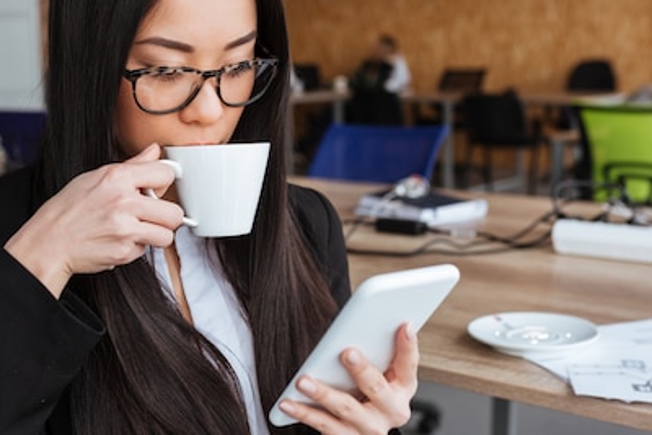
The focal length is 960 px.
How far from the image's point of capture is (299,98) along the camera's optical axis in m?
8.23

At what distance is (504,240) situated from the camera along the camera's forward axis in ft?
6.67

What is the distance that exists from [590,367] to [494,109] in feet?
21.9

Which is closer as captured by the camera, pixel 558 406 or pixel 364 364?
pixel 364 364

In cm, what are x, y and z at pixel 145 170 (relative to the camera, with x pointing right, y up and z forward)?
(-16, 4, 83)

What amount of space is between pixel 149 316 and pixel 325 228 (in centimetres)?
32

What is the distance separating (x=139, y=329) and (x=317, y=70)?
10093 millimetres

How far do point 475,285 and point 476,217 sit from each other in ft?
2.12

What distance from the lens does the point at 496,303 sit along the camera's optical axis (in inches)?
61.2

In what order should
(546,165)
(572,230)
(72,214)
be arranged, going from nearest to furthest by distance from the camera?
(72,214) < (572,230) < (546,165)

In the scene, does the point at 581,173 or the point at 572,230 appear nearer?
the point at 572,230

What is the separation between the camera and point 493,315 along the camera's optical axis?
1.46 m

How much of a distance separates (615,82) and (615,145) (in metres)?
5.96

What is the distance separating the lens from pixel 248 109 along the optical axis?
1.15 meters

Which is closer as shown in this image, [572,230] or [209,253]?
[209,253]

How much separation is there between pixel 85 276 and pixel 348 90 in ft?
26.5

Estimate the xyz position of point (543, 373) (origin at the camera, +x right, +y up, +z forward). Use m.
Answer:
(0.27, -0.20, 1.23)

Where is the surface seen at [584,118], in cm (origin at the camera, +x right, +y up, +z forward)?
(107, 41, 403)

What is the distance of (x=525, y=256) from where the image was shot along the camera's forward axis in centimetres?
189

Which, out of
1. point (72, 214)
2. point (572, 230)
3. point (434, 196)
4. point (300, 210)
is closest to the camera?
point (72, 214)

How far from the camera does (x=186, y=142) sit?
0.98m

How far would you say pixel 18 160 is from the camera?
321 centimetres

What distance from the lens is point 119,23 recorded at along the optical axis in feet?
3.00
